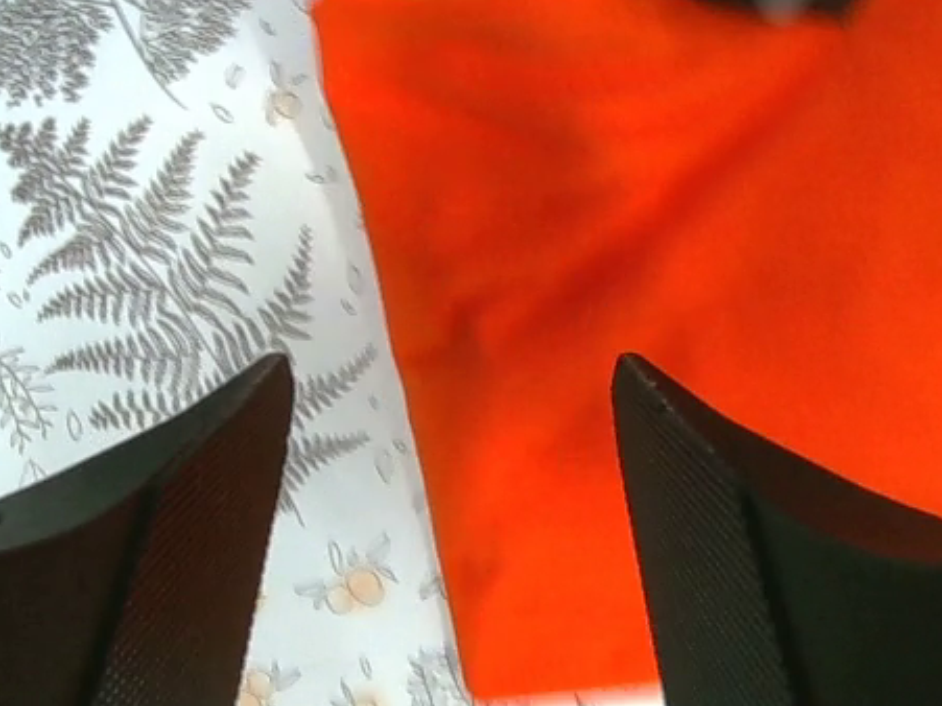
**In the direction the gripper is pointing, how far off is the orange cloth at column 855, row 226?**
Roughly 7.1 centimetres ahead of the tips.

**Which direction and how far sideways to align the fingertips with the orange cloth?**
11.0 centimetres to the right to line up with the orange cloth.

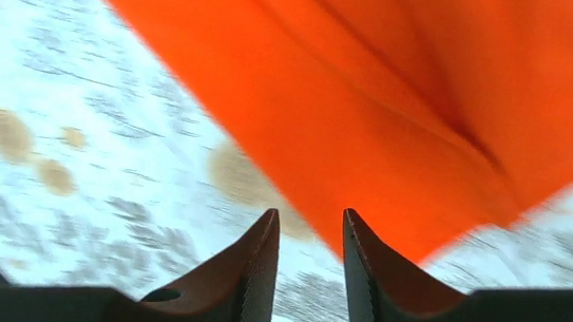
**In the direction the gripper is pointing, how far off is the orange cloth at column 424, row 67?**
Roughly 8.7 centimetres ahead of the tips.

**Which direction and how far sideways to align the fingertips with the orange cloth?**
5.6 centimetres to the right to line up with the orange cloth.

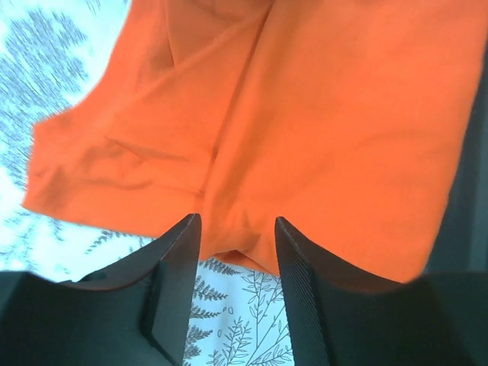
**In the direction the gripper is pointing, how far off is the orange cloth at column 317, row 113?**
Roughly 7.7 centimetres ahead of the tips.

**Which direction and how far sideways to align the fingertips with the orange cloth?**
5.2 centimetres to the right to line up with the orange cloth.

